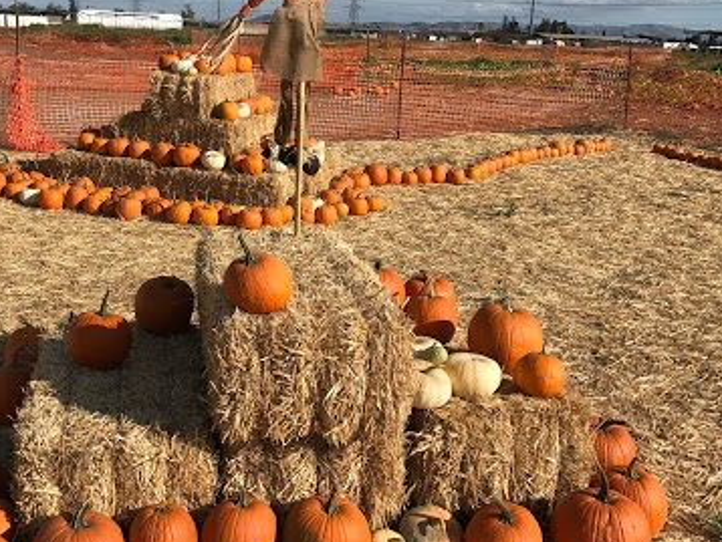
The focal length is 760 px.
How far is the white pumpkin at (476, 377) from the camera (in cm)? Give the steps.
Edges: (445, 370), (502, 370)
Physical size ≈ 29.7 cm
Size in the image = 502 - 445 = 57 px
Distance = focal length · physical size / size in the image = 760 · 29.7 / 57 = 396.0 cm
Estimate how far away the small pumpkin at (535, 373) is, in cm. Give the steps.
Edges: (511, 375), (566, 375)
Physical size ≈ 28.7 cm
Size in the image = 566 - 511 = 55 px
Distance = focal length · physical size / size in the image = 760 · 28.7 / 55 = 396.6 cm
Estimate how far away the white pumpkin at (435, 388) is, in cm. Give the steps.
Edges: (431, 367), (431, 409)
Physical size ≈ 21.2 cm
Size in the image = 409 - 367 = 42 px
Distance = focal length · physical size / size in the image = 760 · 21.2 / 42 = 383.6 cm
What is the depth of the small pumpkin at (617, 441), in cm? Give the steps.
Edges: (614, 419), (614, 467)
Physical size ≈ 26.5 cm
Size in the image = 467 - 419 = 48 px
Distance = focal length · physical size / size in the image = 760 · 26.5 / 48 = 419.6 cm
